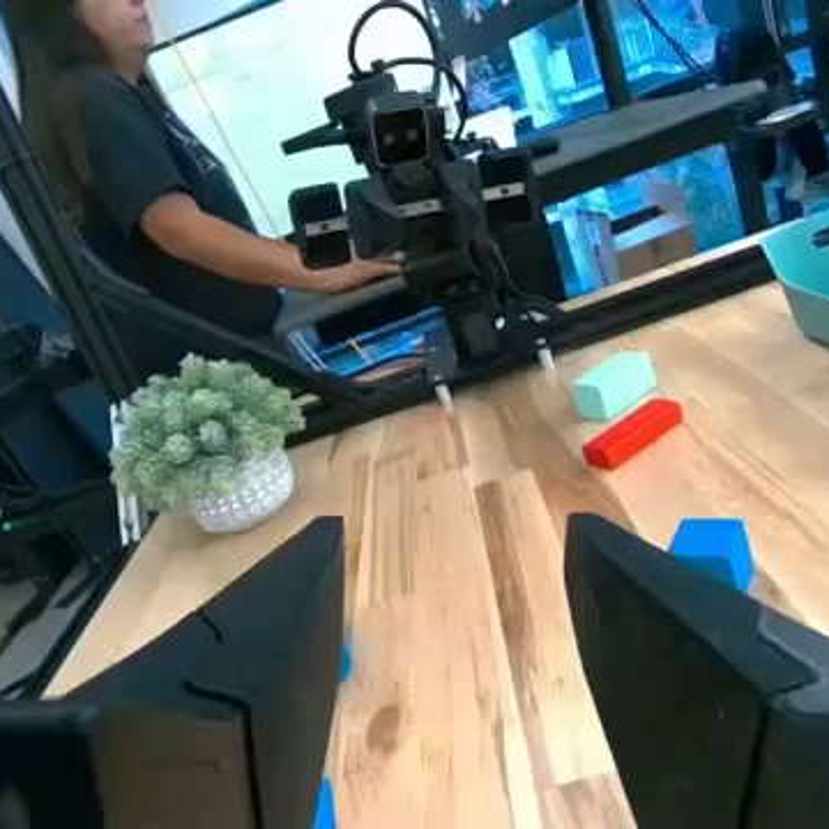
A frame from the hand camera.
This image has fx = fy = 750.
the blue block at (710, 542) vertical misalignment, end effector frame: 122 millimeters down
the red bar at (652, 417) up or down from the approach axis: down
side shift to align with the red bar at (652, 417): 168 millimeters to the right
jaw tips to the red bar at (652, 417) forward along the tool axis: 392 millimeters
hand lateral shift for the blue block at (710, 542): 137 millimeters to the right
